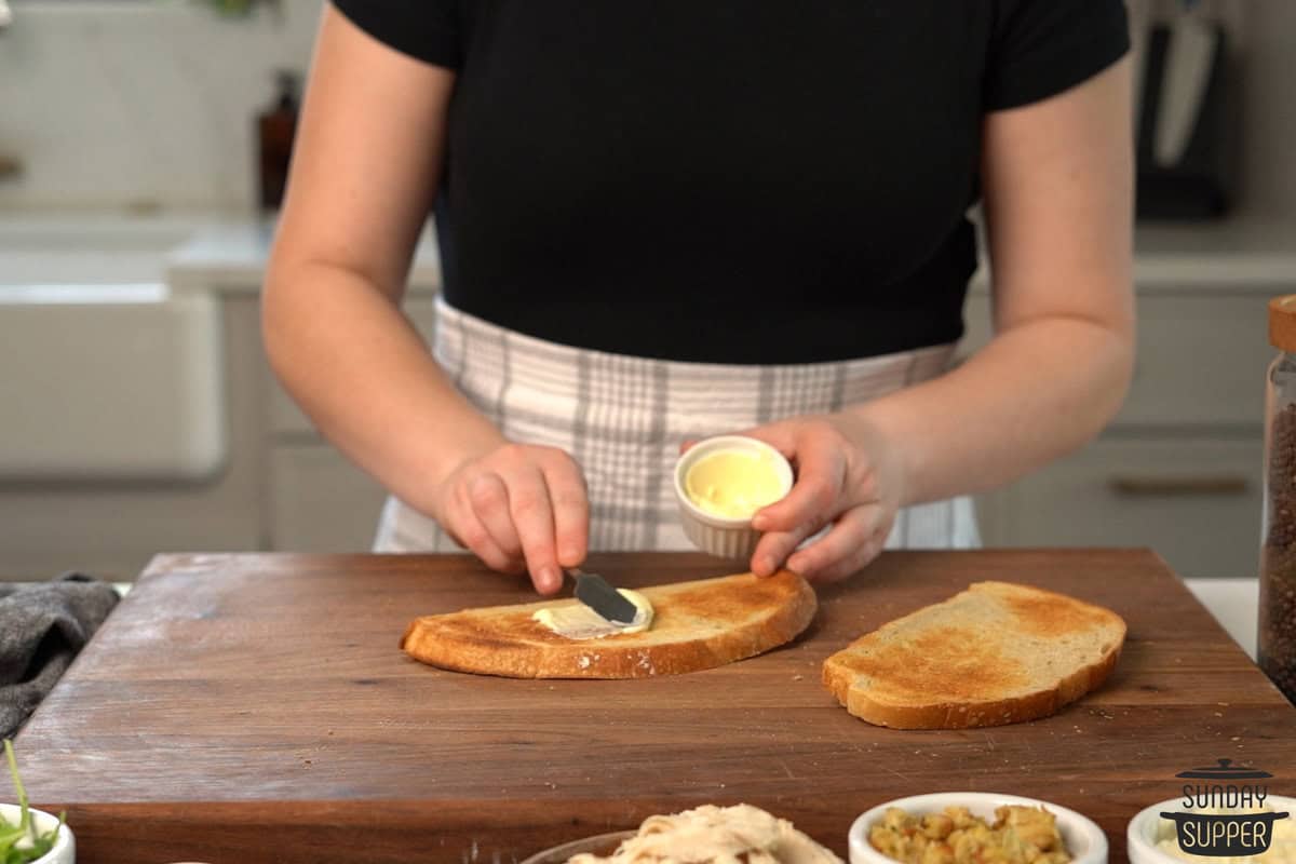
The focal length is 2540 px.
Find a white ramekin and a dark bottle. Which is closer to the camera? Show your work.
White ramekin: pixel (718, 525), depth ≈ 127.2 cm
Dark bottle: pixel (278, 140), depth ≈ 256.2 cm
Comparison: 127.2 < 256.2
Closer to the camera: white ramekin
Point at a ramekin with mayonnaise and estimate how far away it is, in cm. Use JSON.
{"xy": [728, 491], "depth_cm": 128.2}
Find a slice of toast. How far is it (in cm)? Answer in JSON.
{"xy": [646, 653], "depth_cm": 119.2}
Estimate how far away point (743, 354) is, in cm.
143.8
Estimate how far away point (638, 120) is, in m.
1.392
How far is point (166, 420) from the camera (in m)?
2.255
